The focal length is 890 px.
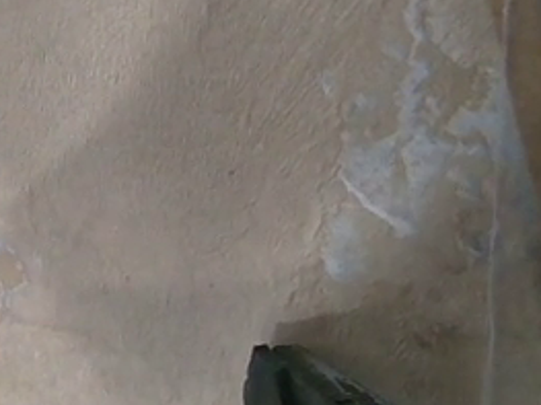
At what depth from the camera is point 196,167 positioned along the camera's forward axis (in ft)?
0.483

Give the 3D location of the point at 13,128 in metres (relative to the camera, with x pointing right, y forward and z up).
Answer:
(-0.049, 0.163, 0.014)

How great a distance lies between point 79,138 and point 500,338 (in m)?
0.077

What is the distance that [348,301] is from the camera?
0.143 meters

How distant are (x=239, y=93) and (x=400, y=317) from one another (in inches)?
1.66

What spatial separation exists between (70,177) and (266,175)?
4.1cm

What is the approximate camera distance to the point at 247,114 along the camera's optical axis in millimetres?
139

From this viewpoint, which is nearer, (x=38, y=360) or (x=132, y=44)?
(x=132, y=44)

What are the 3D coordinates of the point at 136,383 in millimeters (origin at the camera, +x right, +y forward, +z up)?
(-27, 172, -36)

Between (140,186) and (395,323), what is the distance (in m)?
0.048

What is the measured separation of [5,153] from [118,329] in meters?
0.041

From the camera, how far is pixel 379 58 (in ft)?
0.415

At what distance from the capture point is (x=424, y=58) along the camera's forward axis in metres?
0.124

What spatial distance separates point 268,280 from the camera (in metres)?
0.149

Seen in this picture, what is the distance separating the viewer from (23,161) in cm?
16.5

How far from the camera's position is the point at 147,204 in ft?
0.507

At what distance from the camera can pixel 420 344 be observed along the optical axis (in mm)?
140

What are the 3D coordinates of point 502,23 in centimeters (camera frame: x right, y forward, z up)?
(2.8, 11.8, 2.2)

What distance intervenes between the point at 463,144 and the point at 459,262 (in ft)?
0.058
